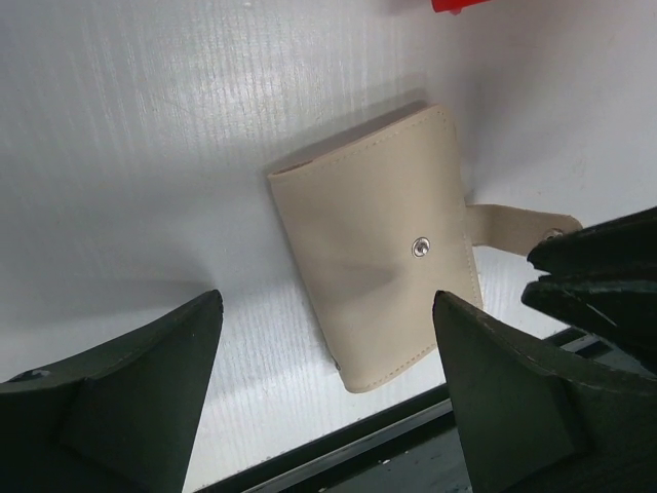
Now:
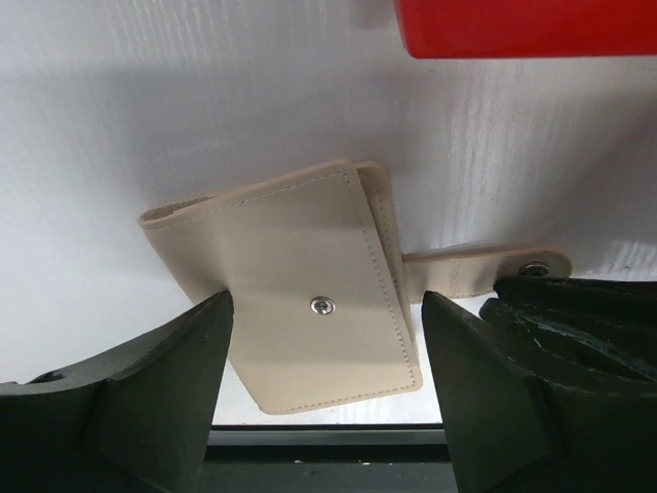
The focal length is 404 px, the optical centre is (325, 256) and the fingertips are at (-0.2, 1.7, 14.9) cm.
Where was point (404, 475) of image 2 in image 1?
[420, 460]
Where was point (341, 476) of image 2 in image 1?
[365, 488]
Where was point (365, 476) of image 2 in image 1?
[386, 476]
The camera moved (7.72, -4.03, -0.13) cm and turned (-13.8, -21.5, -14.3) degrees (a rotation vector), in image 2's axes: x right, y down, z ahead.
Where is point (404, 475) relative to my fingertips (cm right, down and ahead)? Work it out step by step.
Match in image 1: (420, 460)
Lens distortion: small
With the camera's turn undone = (420, 460) rotated by (13.8, 21.5, 14.3) degrees = (535, 406)
Disparity in x = 535 − 404 = 131 px
Pixels from centre = 535 − 325 = 210 px
Depth = (focal length × move right − pixels from centre × move ahead) ÷ disparity = (404 × 7.72 − 210 × (-0.13)) ÷ 131 = (3118.88 − (-27.3)) ÷ 131 = 3146.18 ÷ 131 = 24.0 cm
Right of the camera = (x − centre x) × depth ÷ focal length = (404 − 325) × 24.0 ÷ 404 = 4.7 cm
Down from the camera = (y − centre y) × depth ÷ focal length = (475 − 256) × 24.0 ÷ 404 = 13.0 cm
From the fingertips = (right, down, depth) − fingertips = (4.7, 13.0, 24.0) − (-0.2, 1.7, 14.9) = (4.9, 11.3, 9.1) cm
If I closed now, would that point be between the fingertips? no
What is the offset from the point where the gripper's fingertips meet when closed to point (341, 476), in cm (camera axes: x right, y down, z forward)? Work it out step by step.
Match in image 1: (365, 488)
Lens distortion: small
With the camera's turn undone = (365, 488) rotated by (13.8, 21.5, 14.3) degrees = (469, 407)
Disparity in x = 469 − 341 = 128 px
Pixels from centre = 469 − 325 = 144 px
Depth = (focal length × move right − pixels from centre × move ahead) ÷ disparity = (404 × 7.72 − 144 × (-0.13)) ÷ 128 = (3118.88 − (-18.72)) ÷ 128 = 3137.6 ÷ 128 = 24.5 cm
Right of the camera = (x − centre x) × depth ÷ focal length = (341 − 325) × 24.5 ÷ 404 = 1.0 cm
Down from the camera = (y − centre y) × depth ÷ focal length = (476 − 256) × 24.5 ÷ 404 = 13.3 cm
From the fingertips = (right, down, depth) − fingertips = (1.0, 13.3, 24.5) − (-0.2, 1.7, 14.9) = (1.2, 11.6, 9.6) cm
If I closed now, would that point be between the fingertips? no
